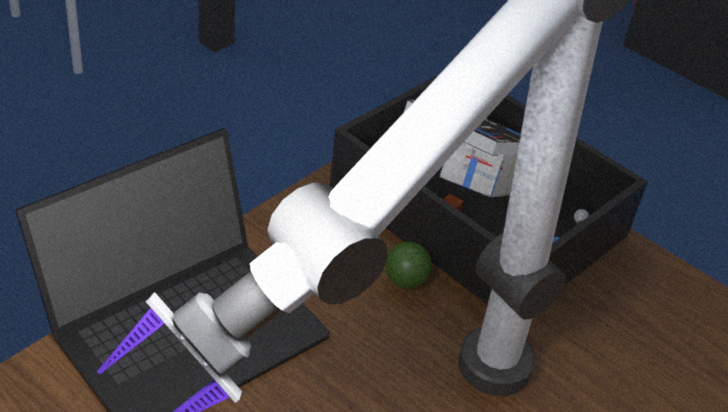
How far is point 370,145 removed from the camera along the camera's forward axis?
1750 millimetres

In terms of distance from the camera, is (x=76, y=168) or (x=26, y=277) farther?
(x=76, y=168)

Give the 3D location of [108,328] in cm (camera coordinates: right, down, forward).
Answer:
(-35.7, 17.1, 146.4)

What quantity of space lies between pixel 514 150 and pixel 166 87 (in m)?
1.774

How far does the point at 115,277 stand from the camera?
58.20 inches

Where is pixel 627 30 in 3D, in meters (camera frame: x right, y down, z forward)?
(0.923, -0.616, 3.675)

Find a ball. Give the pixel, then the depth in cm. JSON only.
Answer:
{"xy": [408, 264], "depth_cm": 154.4}

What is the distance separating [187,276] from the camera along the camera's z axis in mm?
1550

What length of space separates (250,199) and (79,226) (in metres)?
1.430

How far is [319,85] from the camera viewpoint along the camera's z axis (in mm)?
3261

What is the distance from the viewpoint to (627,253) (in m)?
1.696

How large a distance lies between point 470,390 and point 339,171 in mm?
443

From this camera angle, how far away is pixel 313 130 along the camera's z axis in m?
3.091

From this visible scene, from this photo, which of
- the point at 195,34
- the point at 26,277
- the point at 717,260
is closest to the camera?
the point at 26,277

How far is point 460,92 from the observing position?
0.987m

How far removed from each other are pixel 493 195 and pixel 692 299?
351mm

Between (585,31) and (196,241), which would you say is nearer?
(585,31)

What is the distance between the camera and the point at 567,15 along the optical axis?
1.011 meters
